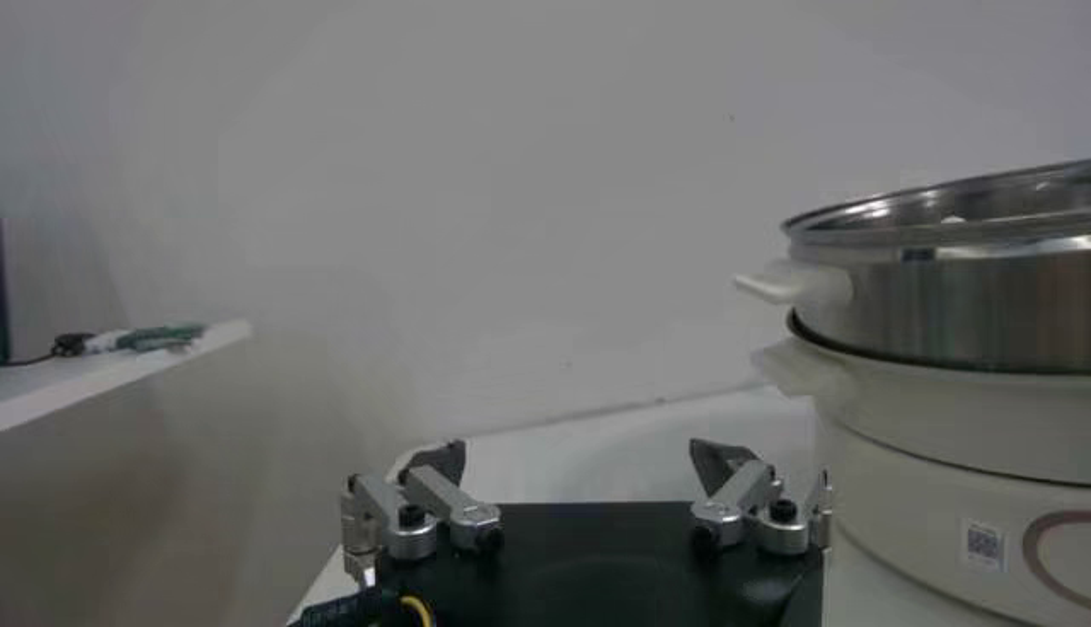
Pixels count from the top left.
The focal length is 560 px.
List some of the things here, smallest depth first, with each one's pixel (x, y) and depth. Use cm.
stainless steel steamer basket: [991, 271], 25.2 cm
white electric steamer pot: [941, 345], 27.7 cm

